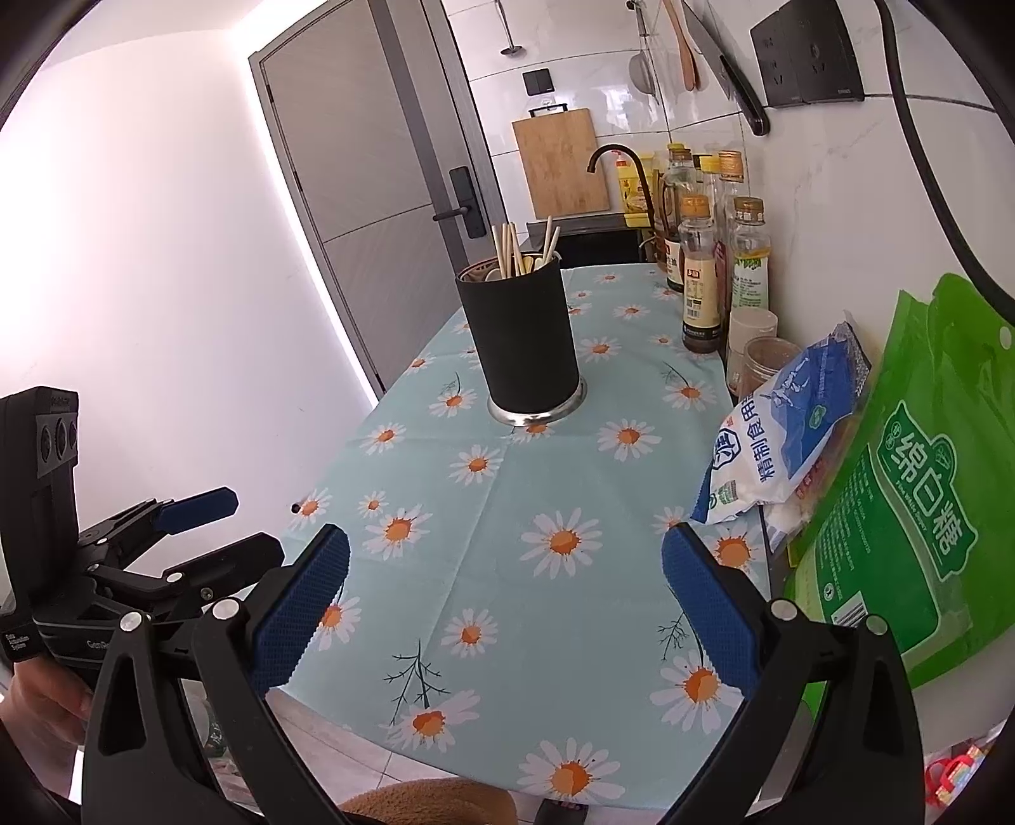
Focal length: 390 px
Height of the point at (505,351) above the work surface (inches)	3
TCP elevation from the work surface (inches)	6
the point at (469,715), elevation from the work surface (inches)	0
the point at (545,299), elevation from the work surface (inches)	5
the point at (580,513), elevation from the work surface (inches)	0
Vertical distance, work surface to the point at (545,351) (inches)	3
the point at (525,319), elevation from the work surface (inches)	5
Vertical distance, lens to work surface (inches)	10
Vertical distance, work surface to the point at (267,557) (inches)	7
